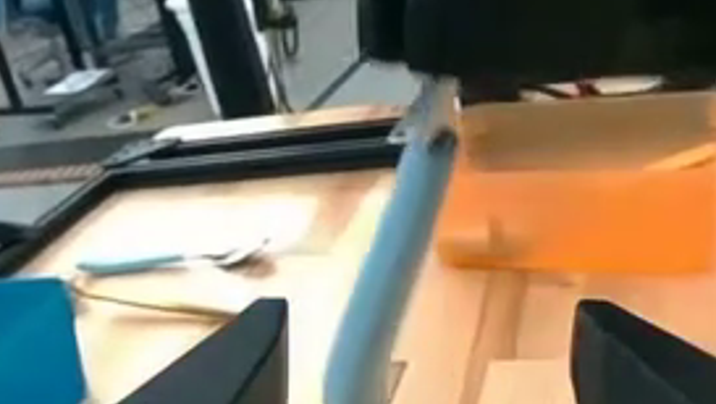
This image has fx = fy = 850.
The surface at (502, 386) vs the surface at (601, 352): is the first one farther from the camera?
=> yes
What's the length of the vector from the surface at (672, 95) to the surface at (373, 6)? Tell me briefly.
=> About 50.7 cm, straight-line.
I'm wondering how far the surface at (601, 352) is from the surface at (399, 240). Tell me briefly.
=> 4.1 cm or so.
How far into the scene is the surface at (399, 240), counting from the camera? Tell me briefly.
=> Roughly 12.8 cm from the viewpoint.
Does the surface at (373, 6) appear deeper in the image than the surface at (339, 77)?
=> no
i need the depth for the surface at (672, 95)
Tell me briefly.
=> Around 55.3 cm.
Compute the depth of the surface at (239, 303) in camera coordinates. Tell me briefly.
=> 55.9 cm or so.
